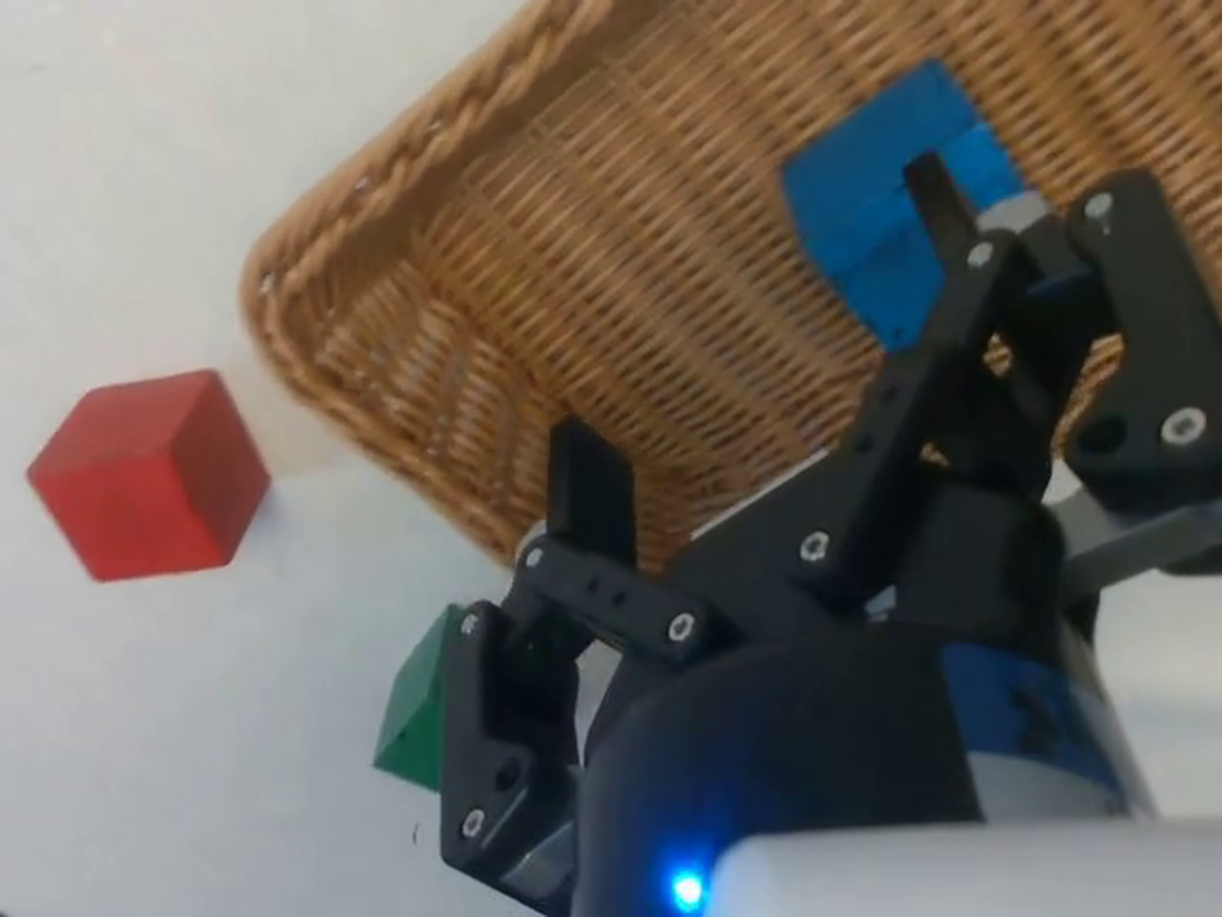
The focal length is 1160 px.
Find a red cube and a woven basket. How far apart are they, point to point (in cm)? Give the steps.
Red cube: at (149, 476), depth ≈ 36.5 cm
Woven basket: at (562, 239), depth ≈ 34.7 cm
Gap in the image plane ≈ 14.8 cm
Depth gap = 36.5 - 34.7 = 1.8 cm
Straight-line distance = √(gap in the image plane² + depth gap²) = √(14.8² + 1.8²) = 14.9 cm
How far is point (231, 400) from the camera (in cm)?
40.7
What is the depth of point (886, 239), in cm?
28.0
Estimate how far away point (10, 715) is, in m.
0.517
